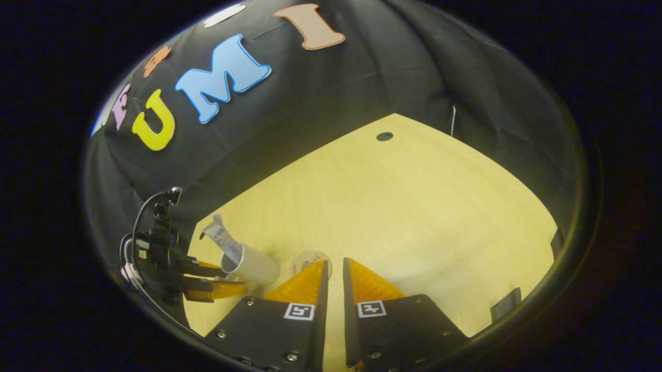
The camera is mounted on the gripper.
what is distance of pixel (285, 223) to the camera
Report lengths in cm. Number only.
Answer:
41.4
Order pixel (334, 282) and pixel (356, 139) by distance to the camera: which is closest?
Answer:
pixel (334, 282)
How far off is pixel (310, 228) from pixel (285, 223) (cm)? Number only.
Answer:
8.6
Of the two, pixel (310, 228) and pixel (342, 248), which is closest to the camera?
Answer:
pixel (342, 248)
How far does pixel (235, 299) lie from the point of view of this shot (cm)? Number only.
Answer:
30.7
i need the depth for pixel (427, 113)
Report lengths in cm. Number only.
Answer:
48.0
